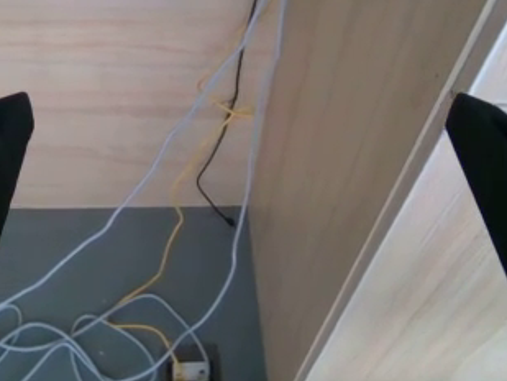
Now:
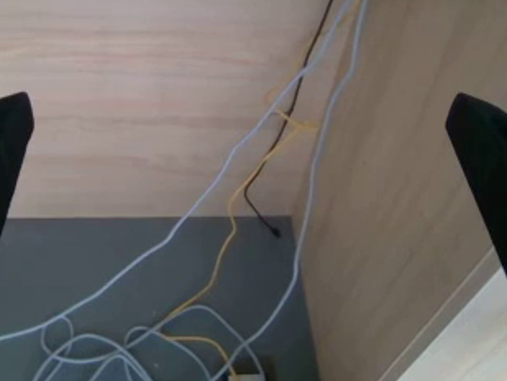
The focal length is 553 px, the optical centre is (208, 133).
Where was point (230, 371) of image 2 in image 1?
[173, 359]
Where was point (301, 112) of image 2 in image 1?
[242, 100]
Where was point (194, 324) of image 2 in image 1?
[142, 312]
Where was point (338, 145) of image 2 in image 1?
[275, 132]
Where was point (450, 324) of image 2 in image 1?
[348, 306]
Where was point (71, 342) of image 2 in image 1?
[18, 330]
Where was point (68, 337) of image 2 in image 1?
[16, 325]
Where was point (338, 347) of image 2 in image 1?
[277, 334]
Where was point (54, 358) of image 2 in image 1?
[1, 346]
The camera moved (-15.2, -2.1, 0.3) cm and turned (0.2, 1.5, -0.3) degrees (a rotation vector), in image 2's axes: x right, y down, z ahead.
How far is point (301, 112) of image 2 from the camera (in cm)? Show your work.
Match in image 1: (242, 100)
Lens distortion: small
With the camera's turn undone = (242, 100) rotated by (-0.2, -1.5, 0.3) degrees = (228, 102)
Parallax in x = 228 − 301 = -73 px
Pixels from centre = 228 − 208 = 20 px
Depth = (focal length × move right − pixels from centre × move ahead) / parallax = (553 × (-15.2) − 20 × 0.3) / (-73) = (-8405.6 − 6) / (-73) = -8411.6 / (-73) = 115.2 cm
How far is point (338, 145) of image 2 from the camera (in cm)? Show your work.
Match in image 1: (275, 132)
Lens distortion: small
With the camera's turn undone = (275, 132) rotated by (-0.2, -1.5, 0.3) degrees = (260, 134)
Parallax in x = 260 − 338 = -78 px
Pixels from centre = 260 − 208 = 52 px
Depth = (focal length × move right − pixels from centre × move ahead) / parallax = (553 × (-15.2) − 52 × 0.3) / (-78) = (-8405.6 − 15.6) / (-78) = -8421.2 / (-78) = 108.0 cm
